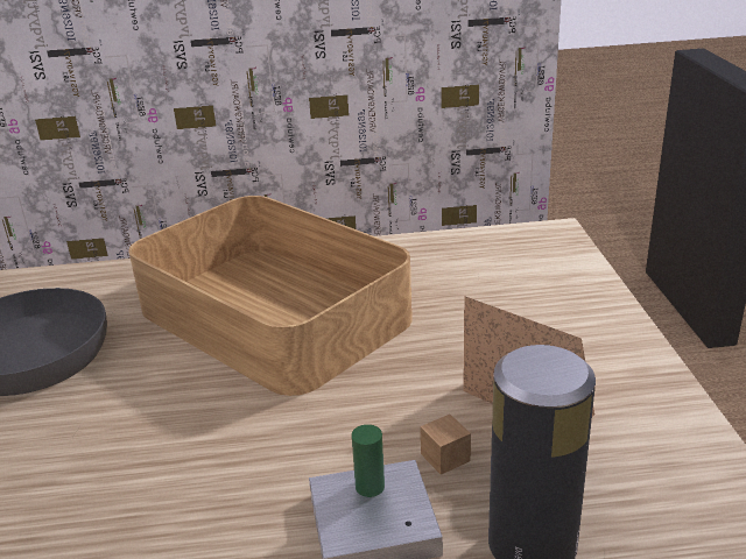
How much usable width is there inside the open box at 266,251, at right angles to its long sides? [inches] 6.0 inches
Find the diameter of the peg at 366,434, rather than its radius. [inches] 0.7 inches
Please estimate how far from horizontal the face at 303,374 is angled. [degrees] 90°
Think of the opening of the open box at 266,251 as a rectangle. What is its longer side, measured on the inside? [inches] 8.6 inches
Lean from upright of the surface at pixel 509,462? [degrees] 0°
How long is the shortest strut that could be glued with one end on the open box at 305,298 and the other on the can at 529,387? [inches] 7.6 inches
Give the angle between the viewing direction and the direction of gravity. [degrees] 60°
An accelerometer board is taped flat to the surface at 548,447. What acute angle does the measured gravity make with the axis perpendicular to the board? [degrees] 90°
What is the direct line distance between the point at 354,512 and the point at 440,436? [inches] 3.3 inches
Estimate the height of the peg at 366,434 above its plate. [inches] 1.7 inches
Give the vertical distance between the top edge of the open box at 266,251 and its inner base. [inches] 2.4 inches
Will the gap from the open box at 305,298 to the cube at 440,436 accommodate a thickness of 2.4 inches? yes
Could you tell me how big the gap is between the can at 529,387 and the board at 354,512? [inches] 1.1 inches
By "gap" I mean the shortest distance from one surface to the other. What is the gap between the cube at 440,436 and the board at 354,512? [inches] 0.6 inches
